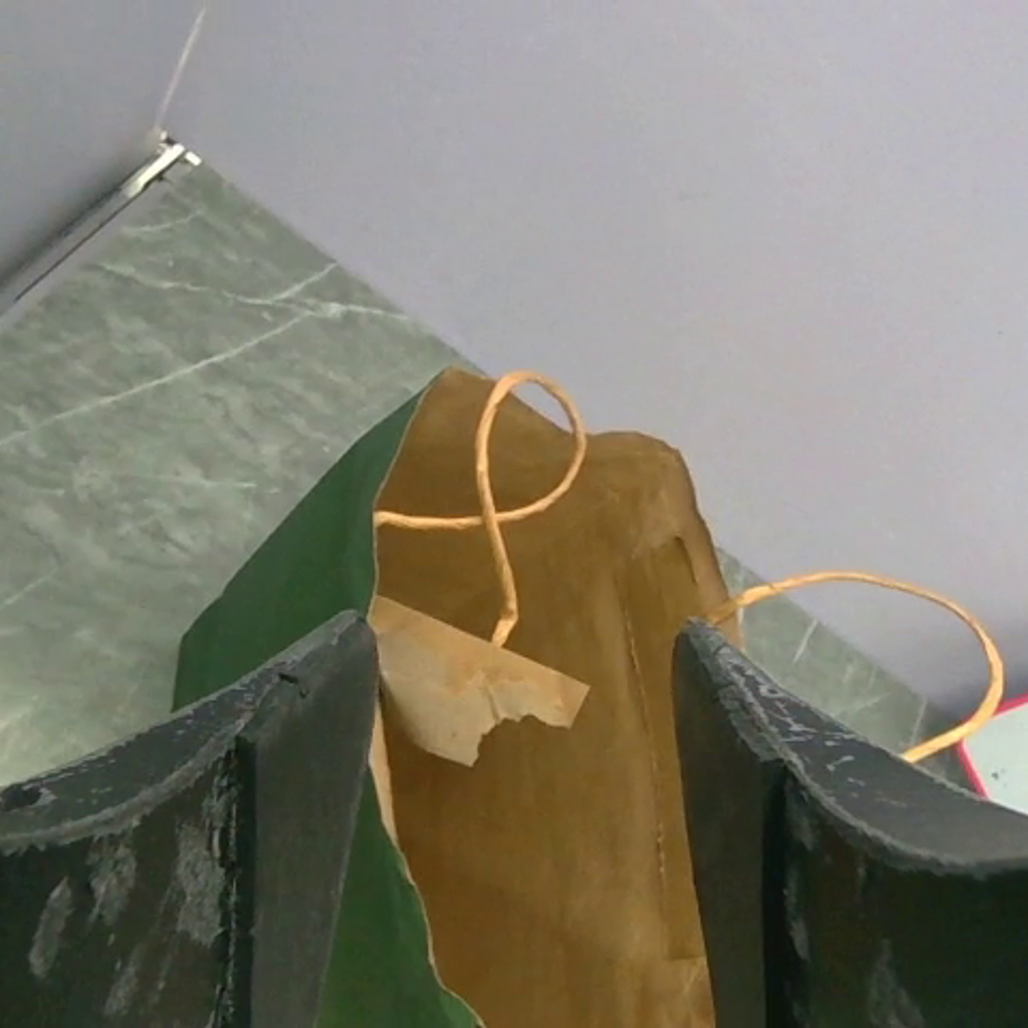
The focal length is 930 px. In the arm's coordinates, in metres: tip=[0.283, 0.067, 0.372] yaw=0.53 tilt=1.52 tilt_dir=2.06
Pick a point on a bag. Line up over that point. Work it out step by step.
Bag: pixel (551, 919)
Going straight down, the gripper lands at: (48, 959)
Gap right in the image ≈ 0.148 m
Gap up in the image ≈ 0.009 m
Image right, in the arm's axes = (cos(yaw), sin(yaw)) = (cos(0.53), sin(0.53)) = (0.863, 0.506)
Image up, in the arm's axes = (-sin(yaw), cos(yaw)) = (-0.506, 0.863)
Move = gap right · image right + gap up · image up = 0.148 · (0.863, 0.506) + 0.009 · (-0.506, 0.863) = (0.123, 0.083) m
Target = tip + move = (0.283, 0.067) + (0.123, 0.083) = (0.406, 0.150) m
Distance to move = √(0.123² + 0.083²) = 0.148 m
Lined up before the move (within 0.02 m)? 0.148 ≥ 0.02, so no
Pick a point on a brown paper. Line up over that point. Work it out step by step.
Brown paper: pixel (545, 829)
Going straight down, the gripper lands at: (48, 959)
Gap right in the image ≈ 0.141 m
Gap up in the image ≈ 0.041 m
Image right, in the arm's axes = (cos(yaw), sin(yaw)) = (cos(0.53), sin(0.53)) = (0.863, 0.506)
Image up, in the arm's axes = (-sin(yaw), cos(yaw)) = (-0.506, 0.863)
Move = gap right · image right + gap up · image up = 0.141 · (0.863, 0.506) + 0.041 · (-0.506, 0.863) = (0.101, 0.107) m
Target = tip + move = (0.283, 0.067) + (0.101, 0.107) = (0.384, 0.174) m
Distance to move = √(0.101² + 0.107²) = 0.147 m
Lined up before the move (within 0.02 m)? 0.147 ≥ 0.02, so no
